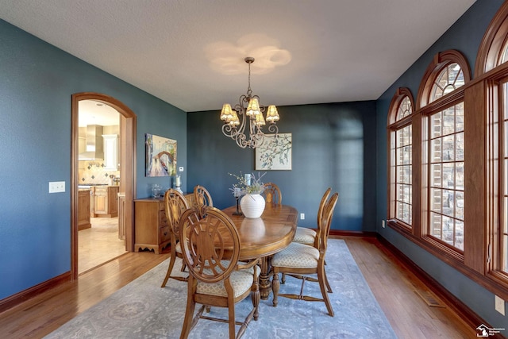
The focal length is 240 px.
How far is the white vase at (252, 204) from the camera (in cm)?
261.9
